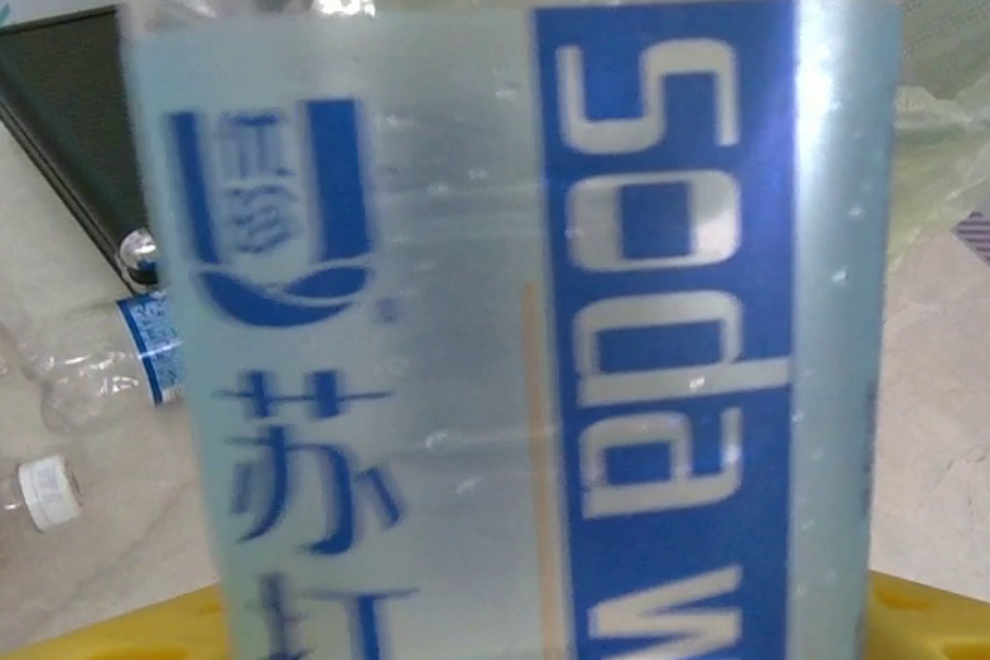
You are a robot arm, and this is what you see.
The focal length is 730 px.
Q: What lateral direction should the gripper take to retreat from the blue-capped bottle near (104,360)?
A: right
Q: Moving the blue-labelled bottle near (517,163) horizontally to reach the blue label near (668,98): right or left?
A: right
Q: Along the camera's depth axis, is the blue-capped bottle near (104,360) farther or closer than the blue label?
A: farther
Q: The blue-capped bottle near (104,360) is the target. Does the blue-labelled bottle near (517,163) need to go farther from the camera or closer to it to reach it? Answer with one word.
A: farther
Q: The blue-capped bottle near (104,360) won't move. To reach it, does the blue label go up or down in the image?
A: down
